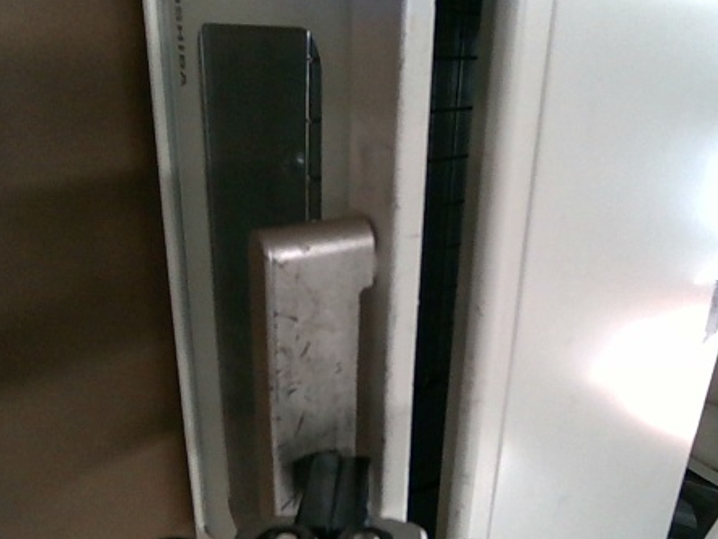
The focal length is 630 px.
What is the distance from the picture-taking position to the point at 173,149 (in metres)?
0.263

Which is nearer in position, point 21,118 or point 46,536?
point 21,118

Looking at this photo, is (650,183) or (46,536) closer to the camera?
(650,183)

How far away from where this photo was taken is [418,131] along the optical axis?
5.38 inches

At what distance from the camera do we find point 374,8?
13.5 centimetres

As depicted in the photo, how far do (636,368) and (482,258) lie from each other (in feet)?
0.385

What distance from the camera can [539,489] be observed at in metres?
0.202

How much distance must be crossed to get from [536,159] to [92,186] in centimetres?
21.5

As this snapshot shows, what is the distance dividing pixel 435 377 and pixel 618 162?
3.16 inches

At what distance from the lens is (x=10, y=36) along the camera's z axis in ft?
0.812

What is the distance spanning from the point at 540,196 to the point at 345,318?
56 millimetres

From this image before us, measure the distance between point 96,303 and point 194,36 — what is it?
14.2 centimetres

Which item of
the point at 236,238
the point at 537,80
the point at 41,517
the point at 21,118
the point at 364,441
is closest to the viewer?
the point at 537,80

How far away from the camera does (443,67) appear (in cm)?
14.7

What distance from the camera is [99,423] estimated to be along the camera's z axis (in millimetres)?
322

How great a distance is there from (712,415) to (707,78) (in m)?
1.241

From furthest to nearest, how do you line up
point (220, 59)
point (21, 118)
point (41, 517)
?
point (41, 517) → point (21, 118) → point (220, 59)

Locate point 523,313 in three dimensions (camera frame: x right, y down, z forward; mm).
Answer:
(43, 11, 161)

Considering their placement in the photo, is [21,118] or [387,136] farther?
[21,118]

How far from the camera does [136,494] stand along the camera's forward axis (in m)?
0.351

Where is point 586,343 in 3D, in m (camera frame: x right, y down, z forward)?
(0.071, 0.023, 0.192)

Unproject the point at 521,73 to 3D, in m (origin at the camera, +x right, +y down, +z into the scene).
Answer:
(0.035, -0.042, 0.133)

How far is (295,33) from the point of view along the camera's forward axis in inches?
6.95
